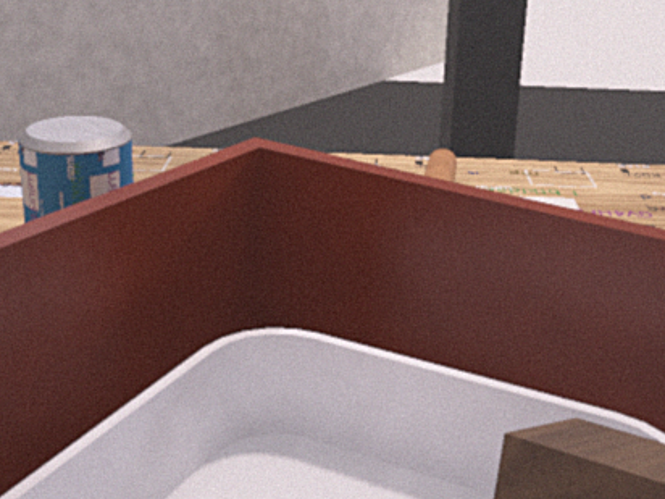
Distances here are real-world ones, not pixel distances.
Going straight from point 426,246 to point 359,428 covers 9.0 centimeters.
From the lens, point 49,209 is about 47.9 centimeters away.
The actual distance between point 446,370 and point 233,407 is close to 10.2 centimeters.
